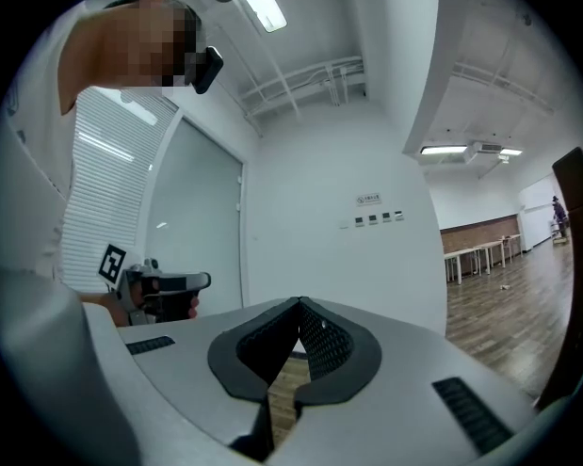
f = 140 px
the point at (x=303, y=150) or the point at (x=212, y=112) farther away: the point at (x=303, y=150)
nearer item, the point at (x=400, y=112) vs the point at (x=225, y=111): the point at (x=400, y=112)
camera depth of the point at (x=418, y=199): 1.157 meters
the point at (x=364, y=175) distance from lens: 1.401 meters
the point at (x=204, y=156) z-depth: 1.135 meters
